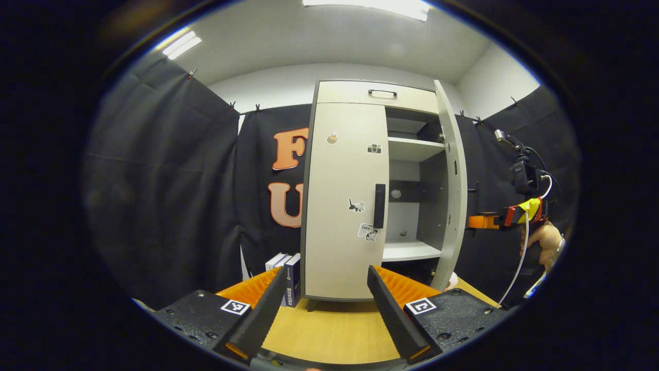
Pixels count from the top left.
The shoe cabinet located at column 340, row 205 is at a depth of 51 centimetres.
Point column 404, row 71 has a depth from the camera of 128 centimetres.
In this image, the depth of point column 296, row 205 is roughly 103 centimetres.
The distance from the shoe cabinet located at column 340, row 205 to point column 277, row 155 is 73 centimetres.
